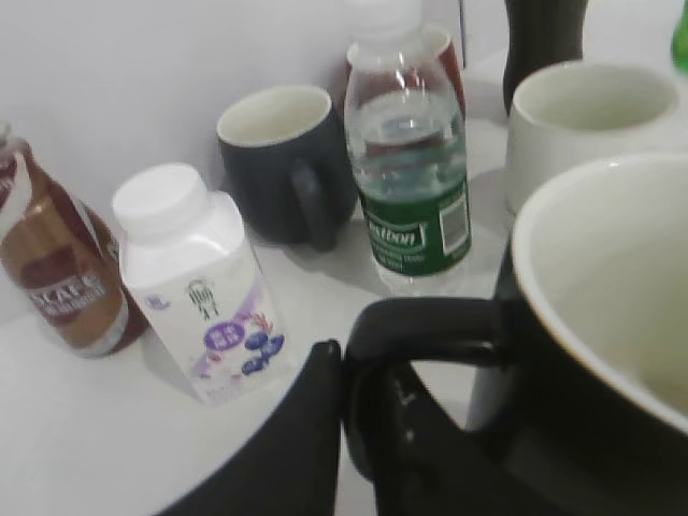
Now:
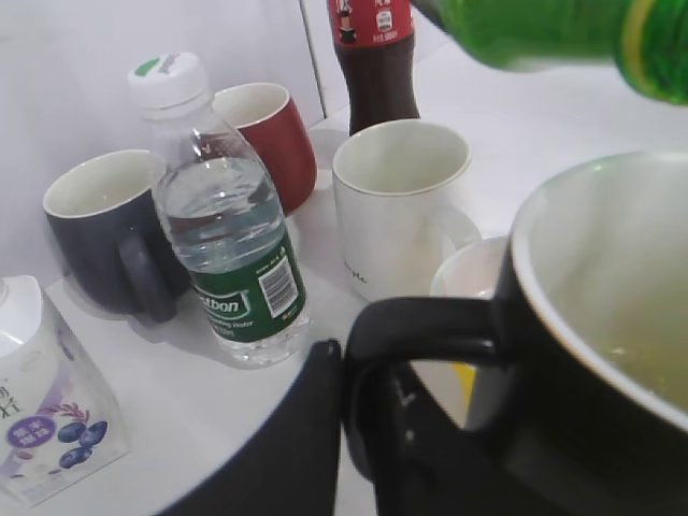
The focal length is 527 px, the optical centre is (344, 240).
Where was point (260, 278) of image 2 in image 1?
[441, 213]
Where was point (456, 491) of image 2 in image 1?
on the gripper
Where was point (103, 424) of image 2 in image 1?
[281, 337]
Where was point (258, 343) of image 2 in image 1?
[421, 279]
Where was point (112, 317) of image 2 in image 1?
[267, 246]
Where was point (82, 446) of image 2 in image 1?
[262, 356]
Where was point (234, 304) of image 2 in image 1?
[411, 236]
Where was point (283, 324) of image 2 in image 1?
[450, 262]
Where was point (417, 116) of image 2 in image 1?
[581, 58]
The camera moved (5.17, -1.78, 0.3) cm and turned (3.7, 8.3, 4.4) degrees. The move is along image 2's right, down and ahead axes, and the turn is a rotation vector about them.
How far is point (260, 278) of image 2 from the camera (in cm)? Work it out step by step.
Same point in image 1: (441, 213)
Lens distortion: small
With the camera's turn undone = (441, 213) rotated by (-3.7, -8.3, -4.4) degrees = (363, 243)
Shift in x = 363 − 260 = 103 px
Pixels from centre = 363 − 344 = 19 px
Depth = (focal length × move right − pixels from centre × move ahead) / shift = (527 × 5.17 − 19 × 0.3) / 103 = (2724.59 − 5.7) / 103 = 2718.89 / 103 = 26.4 cm
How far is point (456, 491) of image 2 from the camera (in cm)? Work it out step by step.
Same point in image 1: it moves with the camera, so can't triangulate
Depth ≈ 6.5 cm
